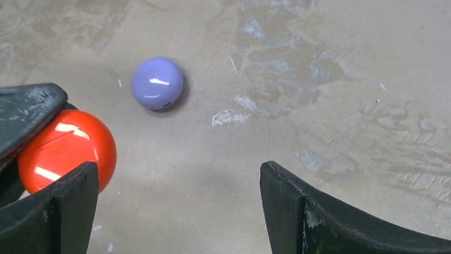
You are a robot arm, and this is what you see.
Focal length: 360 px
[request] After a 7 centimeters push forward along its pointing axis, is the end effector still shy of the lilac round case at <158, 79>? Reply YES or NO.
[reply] YES
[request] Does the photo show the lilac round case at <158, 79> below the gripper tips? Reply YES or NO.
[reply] NO
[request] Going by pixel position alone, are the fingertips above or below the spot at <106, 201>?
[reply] above
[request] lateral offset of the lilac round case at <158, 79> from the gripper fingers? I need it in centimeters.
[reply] left: 1.9 centimeters
